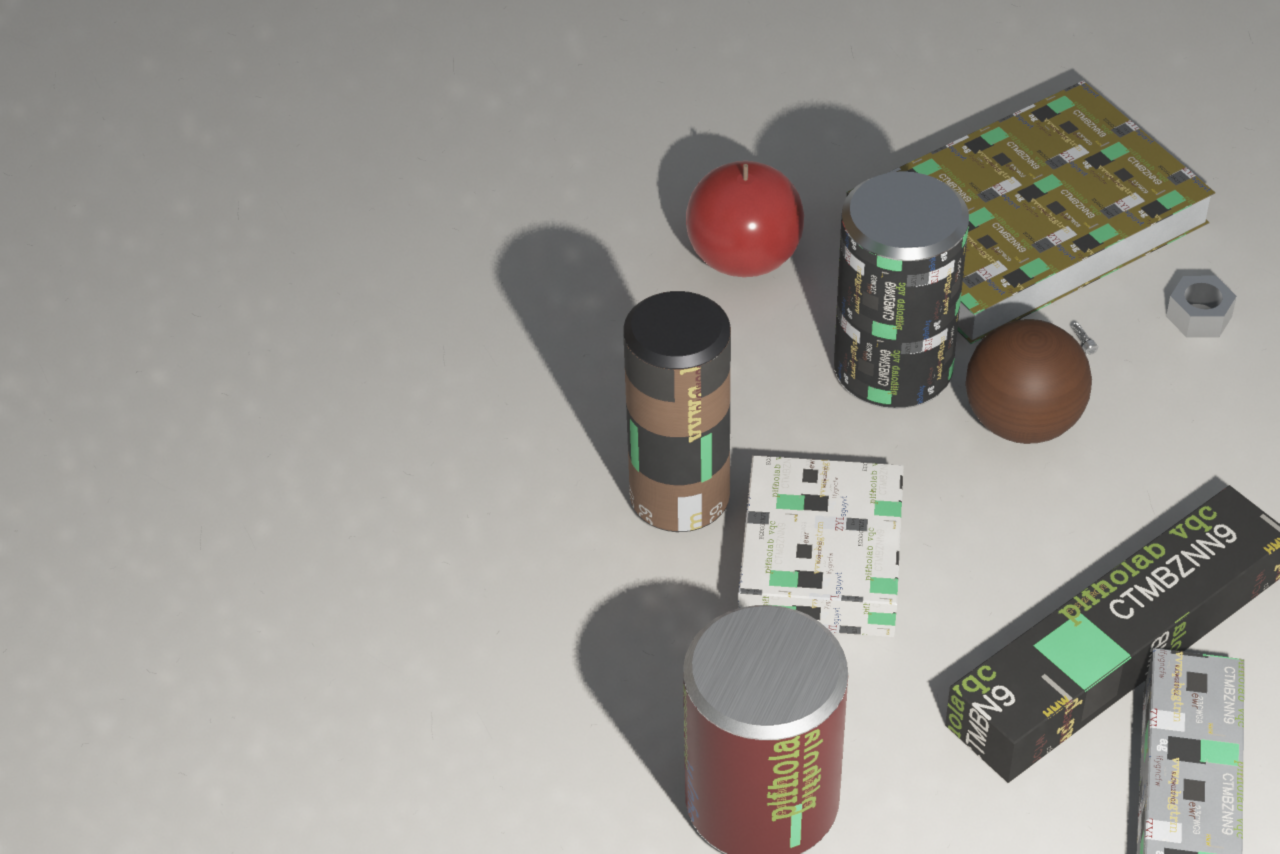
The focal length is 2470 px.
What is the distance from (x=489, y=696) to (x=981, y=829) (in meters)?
0.25

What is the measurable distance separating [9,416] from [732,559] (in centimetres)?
41.1

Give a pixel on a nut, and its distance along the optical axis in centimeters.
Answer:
(1203,295), 139.4 centimeters

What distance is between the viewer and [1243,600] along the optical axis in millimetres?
1250

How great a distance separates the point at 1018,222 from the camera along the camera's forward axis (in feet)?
4.63

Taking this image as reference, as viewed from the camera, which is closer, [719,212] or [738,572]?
[738,572]

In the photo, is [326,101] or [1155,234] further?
[326,101]

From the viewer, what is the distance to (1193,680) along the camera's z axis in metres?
1.18

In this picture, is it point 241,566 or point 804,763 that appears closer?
point 804,763

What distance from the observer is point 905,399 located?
1341mm

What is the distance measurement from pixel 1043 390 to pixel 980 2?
0.39 metres

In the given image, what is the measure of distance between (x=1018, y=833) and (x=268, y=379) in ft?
1.61

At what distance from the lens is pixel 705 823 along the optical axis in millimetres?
1156

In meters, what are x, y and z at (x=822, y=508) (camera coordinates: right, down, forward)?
(0.094, 0.042, 1.269)

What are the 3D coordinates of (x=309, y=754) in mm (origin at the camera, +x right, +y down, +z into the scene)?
(-162, 161, 1210)

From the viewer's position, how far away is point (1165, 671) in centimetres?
118.5

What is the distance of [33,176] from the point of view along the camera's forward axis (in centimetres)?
149.3

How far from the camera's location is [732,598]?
126.8 cm

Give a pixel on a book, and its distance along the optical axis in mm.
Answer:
(1059, 203), 1421 mm
